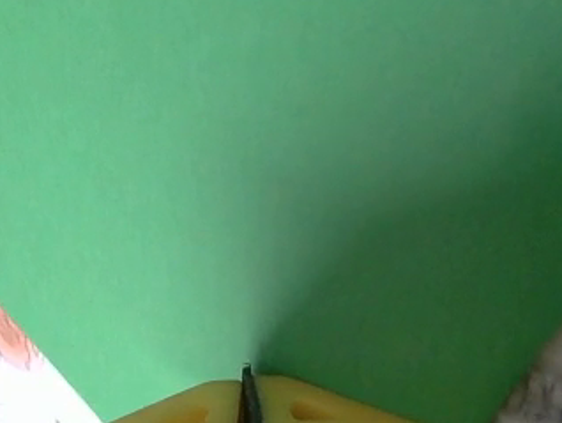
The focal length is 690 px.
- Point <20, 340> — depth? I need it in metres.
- 0.137 m
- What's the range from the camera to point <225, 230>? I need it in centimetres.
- 8.9 cm
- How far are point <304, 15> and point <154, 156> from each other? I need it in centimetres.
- 3.2 cm
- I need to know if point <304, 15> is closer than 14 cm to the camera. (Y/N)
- Y
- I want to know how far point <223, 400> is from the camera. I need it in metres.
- 0.084 m
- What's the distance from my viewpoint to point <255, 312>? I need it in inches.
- 3.6 in
